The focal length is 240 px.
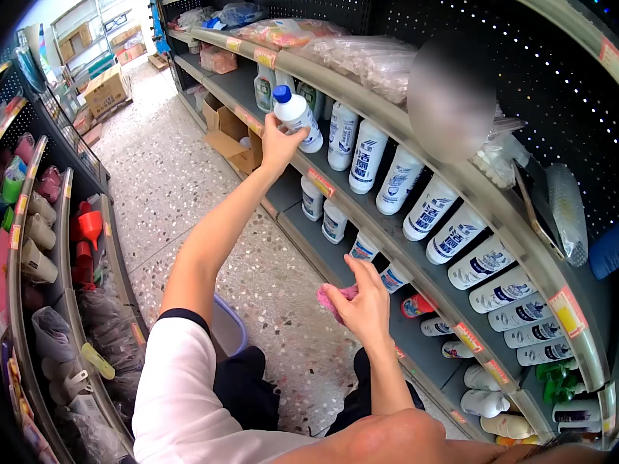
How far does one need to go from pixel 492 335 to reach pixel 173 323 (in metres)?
0.635

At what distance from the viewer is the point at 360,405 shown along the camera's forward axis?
37.3 cm

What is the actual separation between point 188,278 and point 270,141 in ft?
0.931

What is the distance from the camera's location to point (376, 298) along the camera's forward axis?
311mm

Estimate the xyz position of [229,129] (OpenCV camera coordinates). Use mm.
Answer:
(-337, -429, 888)

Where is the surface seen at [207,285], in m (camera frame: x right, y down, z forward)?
(-0.143, 0.073, 0.305)

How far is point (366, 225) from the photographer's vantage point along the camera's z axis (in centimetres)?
53.1

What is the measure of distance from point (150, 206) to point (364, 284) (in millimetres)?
1221

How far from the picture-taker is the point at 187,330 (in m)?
0.204

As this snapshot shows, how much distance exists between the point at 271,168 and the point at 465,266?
430 mm

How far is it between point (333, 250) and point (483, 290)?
0.560 metres

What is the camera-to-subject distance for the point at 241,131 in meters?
0.896

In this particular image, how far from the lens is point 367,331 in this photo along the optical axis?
11.92 inches

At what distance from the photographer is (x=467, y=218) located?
1.101 feet

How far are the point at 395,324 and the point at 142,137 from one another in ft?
6.492

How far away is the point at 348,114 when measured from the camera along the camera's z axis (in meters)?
0.451

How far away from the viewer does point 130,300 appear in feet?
2.524

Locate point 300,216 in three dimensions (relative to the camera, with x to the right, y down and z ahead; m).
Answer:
(-0.035, -0.060, 0.922)
